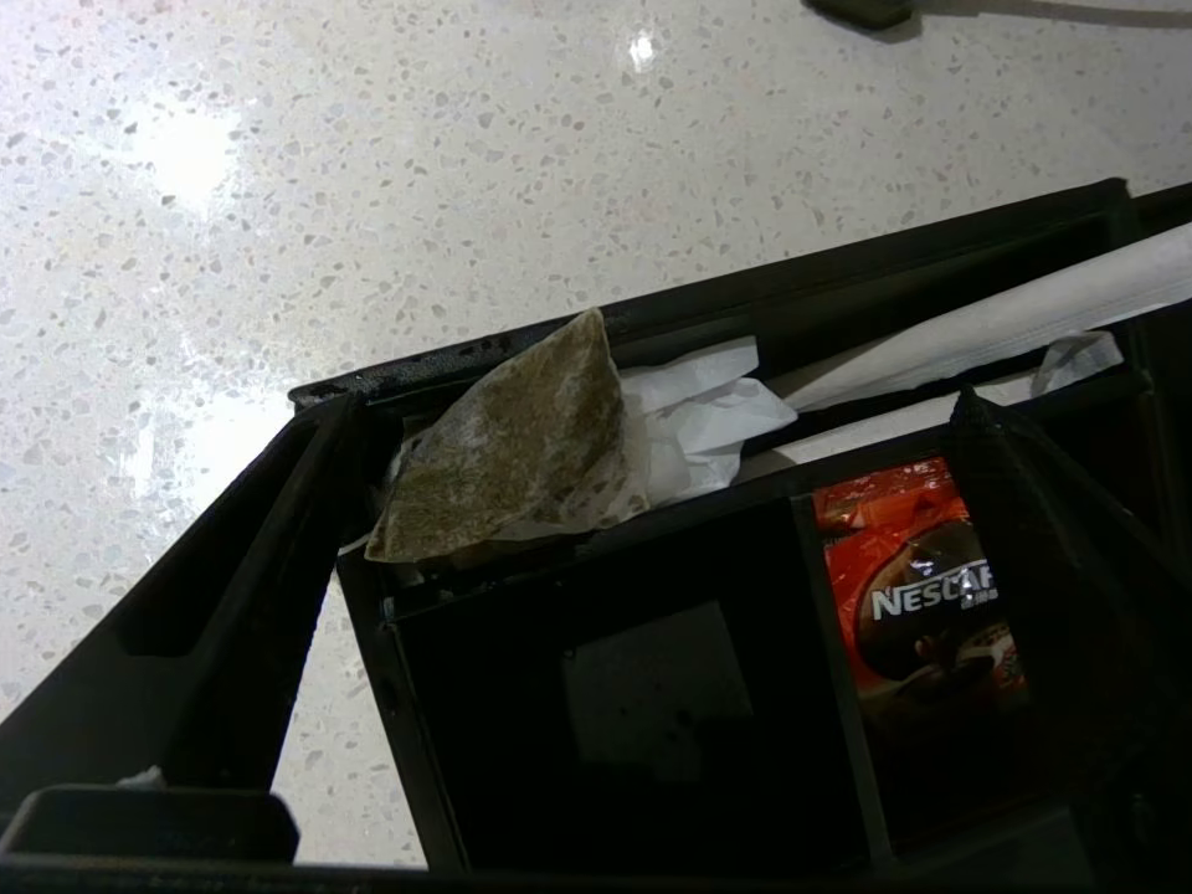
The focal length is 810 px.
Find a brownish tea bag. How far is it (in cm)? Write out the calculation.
Pixel: (523, 469)
Edge pixels: (396, 474), (624, 411)
Apparent size = √((624 − 396)² + (474 − 411)²) = 237 px
Actual size ≈ 3.7 cm
Distance from the camera = focal length × actual size / apparent size = 810 × 3.7 / 237 = 12.6 cm
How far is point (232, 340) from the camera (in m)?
0.21
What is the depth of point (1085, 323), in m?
0.16
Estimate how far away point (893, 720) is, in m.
0.19
